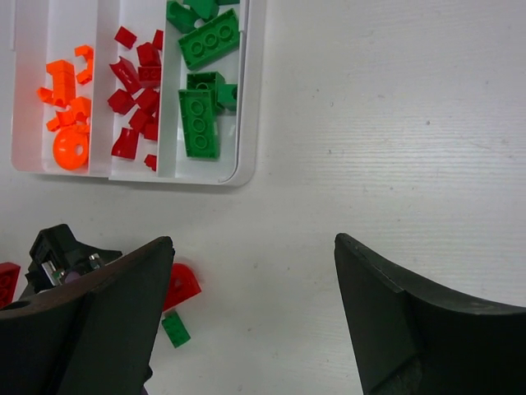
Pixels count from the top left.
Estimate the camera's range to the red arched lego @ (181, 285). Use centimeters. Use a full sentence. In camera coordinates, the red arched lego @ (181, 285) has a depth of 31.8 centimeters.
By how much, and which way, is the red arched lego @ (181, 285) off to the side of the gripper in centimeters? Use a full sentence. Measured sideways from the fingers, the position of the red arched lego @ (181, 285) is 7.6 centimeters to the left.
